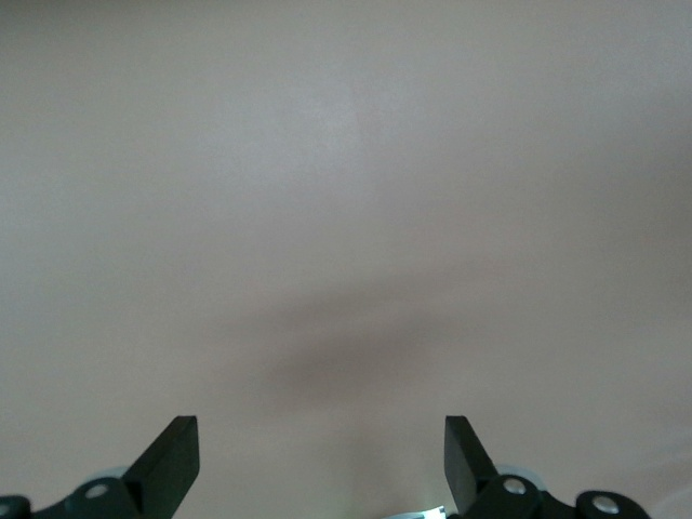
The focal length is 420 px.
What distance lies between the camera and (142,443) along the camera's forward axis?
25.69 inches

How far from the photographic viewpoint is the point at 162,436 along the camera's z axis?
13.2cm

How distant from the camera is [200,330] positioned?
0.623 metres

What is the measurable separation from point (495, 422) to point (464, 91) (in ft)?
1.658

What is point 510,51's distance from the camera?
0.567 metres

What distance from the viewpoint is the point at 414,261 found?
616 mm

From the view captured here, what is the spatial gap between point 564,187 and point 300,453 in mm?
572

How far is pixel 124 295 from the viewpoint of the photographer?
0.610m

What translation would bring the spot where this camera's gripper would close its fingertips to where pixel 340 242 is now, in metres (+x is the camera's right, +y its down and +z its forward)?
(-0.003, -0.093, 0.442)

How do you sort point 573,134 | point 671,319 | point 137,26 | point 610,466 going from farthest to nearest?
1. point 610,466
2. point 671,319
3. point 573,134
4. point 137,26

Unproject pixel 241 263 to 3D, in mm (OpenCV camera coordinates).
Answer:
(-156, -1, 608)

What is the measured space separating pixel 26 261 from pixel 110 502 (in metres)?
0.643

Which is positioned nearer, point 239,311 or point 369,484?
point 239,311

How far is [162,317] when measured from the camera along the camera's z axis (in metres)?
0.618

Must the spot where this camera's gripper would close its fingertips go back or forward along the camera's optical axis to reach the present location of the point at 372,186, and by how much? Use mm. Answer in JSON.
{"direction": "forward", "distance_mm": 430}

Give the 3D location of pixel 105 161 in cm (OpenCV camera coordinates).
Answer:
(-33.7, -14.2, 57.4)

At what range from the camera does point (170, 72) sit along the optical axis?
556mm

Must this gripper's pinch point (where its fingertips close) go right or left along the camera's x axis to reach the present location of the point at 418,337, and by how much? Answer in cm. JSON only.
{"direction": "right", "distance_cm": 11.6}

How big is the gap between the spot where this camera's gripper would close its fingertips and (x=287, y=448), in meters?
0.556

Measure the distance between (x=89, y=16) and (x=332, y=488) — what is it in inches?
30.14

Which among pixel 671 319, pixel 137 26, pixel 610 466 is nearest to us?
pixel 137 26

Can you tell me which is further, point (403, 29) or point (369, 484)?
point (369, 484)

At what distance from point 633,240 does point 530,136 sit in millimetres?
225

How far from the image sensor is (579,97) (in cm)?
58.1

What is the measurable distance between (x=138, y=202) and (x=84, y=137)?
11.0cm

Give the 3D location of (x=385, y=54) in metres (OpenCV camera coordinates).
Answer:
(0.049, -0.283, 0.562)

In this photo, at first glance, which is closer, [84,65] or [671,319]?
[84,65]
